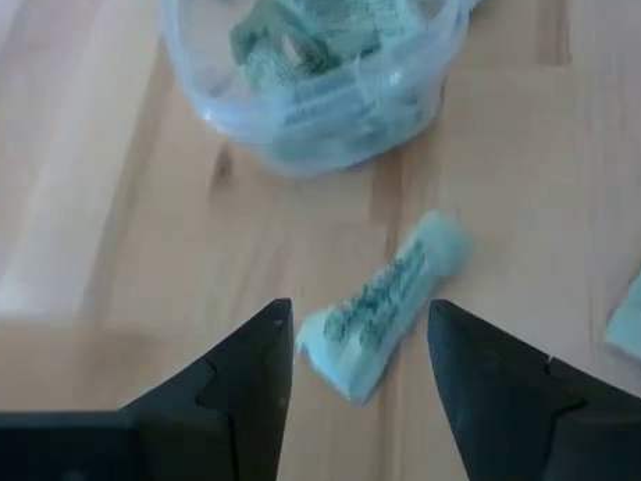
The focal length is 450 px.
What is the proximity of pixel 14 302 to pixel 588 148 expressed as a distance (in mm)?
224

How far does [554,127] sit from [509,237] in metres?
0.043

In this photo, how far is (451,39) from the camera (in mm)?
114

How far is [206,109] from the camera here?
121 mm

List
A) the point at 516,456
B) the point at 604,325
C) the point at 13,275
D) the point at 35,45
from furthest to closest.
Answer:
the point at 35,45
the point at 13,275
the point at 604,325
the point at 516,456

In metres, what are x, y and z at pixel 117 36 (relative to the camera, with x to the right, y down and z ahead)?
(-0.100, -0.101, 0.221)

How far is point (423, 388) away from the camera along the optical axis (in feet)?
0.444

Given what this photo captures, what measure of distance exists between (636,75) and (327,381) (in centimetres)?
14.6

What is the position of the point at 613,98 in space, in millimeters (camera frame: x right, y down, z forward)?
(99, -48, 151)

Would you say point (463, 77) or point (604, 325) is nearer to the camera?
point (604, 325)

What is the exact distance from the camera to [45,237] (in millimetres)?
190

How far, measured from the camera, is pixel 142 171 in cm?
18.9

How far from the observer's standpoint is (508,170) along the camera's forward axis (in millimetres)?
151

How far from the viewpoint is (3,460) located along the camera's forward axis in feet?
0.117

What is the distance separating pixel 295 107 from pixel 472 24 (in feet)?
0.331

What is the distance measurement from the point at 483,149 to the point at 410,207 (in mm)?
33

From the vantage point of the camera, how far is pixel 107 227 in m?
0.184

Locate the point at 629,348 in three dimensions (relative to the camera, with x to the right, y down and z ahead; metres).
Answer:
(0.086, 0.030, 0.124)

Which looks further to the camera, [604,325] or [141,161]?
[141,161]

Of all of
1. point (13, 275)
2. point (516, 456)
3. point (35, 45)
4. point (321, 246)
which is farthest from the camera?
point (35, 45)

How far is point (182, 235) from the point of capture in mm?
174

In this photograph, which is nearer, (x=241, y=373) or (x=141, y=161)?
(x=241, y=373)

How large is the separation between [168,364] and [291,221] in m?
0.066
